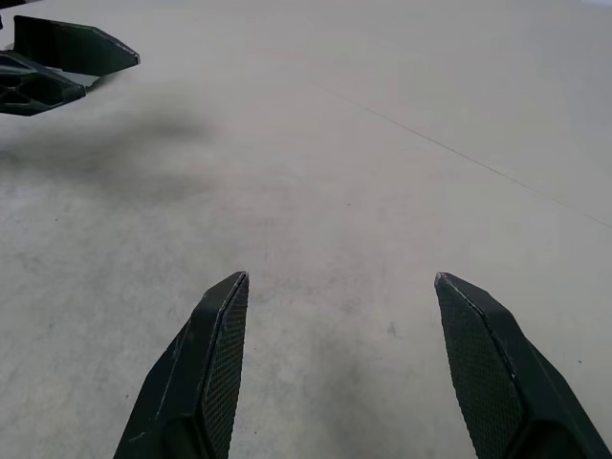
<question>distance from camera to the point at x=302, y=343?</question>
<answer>16.2 centimeters</answer>
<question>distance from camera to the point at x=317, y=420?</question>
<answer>14.0 centimeters</answer>
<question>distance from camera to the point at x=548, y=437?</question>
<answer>6.0 centimeters</answer>
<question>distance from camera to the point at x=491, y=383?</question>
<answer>7.1 centimeters</answer>
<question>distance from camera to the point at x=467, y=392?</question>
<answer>8.2 centimeters</answer>
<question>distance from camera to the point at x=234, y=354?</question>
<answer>8.3 centimeters</answer>
